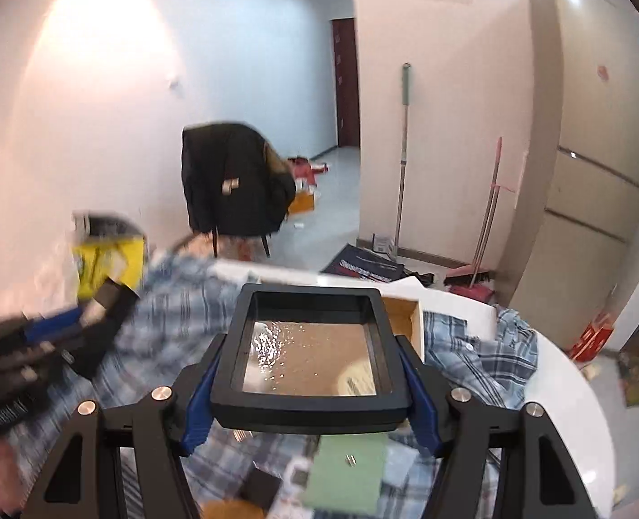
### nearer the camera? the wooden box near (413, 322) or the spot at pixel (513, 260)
wooden box near (413, 322)

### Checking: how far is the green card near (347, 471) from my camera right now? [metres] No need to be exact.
0.21

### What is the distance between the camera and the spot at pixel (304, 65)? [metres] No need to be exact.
2.85

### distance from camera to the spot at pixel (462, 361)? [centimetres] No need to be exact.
31

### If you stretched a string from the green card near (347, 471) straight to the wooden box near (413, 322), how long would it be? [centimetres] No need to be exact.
22

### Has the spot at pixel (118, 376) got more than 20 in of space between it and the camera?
No.

